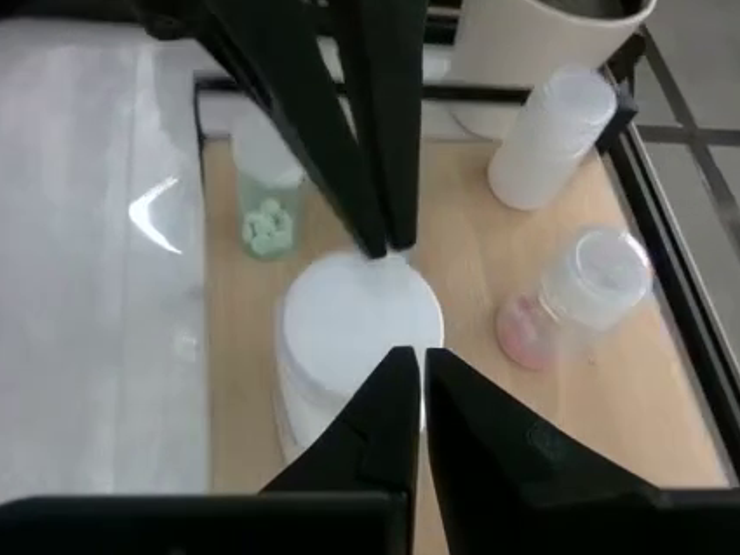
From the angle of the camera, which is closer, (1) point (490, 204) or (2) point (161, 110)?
(1) point (490, 204)

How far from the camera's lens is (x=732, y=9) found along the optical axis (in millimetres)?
2236

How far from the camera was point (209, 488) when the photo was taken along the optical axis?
18.6 cm

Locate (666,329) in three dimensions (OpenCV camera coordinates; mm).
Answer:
(131, 23, 247)

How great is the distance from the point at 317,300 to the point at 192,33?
0.220 ft

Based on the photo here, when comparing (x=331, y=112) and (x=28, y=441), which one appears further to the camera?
(x=28, y=441)

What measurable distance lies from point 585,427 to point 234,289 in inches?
5.77

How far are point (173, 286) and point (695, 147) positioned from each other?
6.269ft

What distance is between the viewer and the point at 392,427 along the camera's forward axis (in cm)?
7.3

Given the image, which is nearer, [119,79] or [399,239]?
[399,239]

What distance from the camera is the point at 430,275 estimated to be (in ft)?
0.782

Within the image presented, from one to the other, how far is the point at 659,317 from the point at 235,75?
8.23 inches

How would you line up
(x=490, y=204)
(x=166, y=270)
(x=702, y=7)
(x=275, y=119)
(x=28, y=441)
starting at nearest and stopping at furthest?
(x=275, y=119) < (x=490, y=204) < (x=28, y=441) < (x=166, y=270) < (x=702, y=7)

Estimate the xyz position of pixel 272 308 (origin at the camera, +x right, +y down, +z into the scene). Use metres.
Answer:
(-0.037, 0.012, 0.219)

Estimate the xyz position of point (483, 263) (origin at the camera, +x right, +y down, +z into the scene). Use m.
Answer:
(0.049, -0.006, 0.246)

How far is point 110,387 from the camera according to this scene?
33.8 centimetres

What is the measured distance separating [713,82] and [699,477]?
7.241 feet

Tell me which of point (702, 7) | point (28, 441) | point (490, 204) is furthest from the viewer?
point (702, 7)

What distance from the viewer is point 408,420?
76 millimetres

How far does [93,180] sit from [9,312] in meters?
0.109

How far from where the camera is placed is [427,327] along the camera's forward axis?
0.130 m

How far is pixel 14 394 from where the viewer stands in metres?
0.327

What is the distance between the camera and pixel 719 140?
185.0 centimetres
